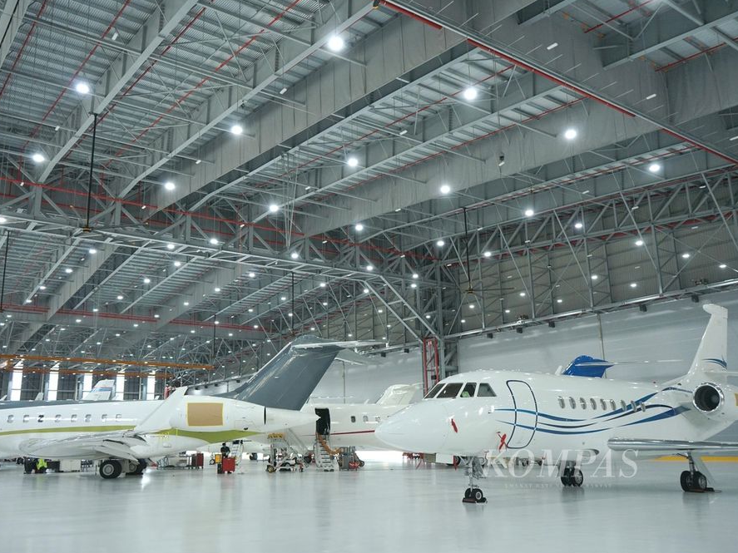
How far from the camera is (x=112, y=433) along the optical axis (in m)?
23.0

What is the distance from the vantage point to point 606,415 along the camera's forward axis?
15.8 meters

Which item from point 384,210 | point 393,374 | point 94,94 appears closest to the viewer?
point 94,94

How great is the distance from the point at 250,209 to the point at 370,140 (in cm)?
889

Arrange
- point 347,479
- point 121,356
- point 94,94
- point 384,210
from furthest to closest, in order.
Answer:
point 121,356 → point 384,210 → point 347,479 → point 94,94

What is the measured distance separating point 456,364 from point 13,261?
26868mm

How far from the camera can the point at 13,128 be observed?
22.0 meters

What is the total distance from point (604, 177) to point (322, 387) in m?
29.9

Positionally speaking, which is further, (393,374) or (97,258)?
(393,374)

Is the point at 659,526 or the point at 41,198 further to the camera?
the point at 41,198

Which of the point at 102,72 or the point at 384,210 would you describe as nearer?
the point at 102,72

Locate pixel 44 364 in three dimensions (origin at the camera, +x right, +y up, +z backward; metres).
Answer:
(-31.29, -8.50, -57.87)

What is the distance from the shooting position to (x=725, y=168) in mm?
26597

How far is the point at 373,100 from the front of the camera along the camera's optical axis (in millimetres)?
20040

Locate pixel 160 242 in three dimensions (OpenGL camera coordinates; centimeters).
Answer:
(-918, 150, -2666)

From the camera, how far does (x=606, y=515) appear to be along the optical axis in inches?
420

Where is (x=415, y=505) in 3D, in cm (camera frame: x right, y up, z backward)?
(94, -466, -1247)

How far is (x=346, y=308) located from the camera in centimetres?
4765

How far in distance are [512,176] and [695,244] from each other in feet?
32.1

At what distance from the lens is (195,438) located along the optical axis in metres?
22.1

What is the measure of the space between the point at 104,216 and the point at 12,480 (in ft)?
36.1

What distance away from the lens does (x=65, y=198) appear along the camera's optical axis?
85.3 feet

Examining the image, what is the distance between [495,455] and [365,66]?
36.9 feet
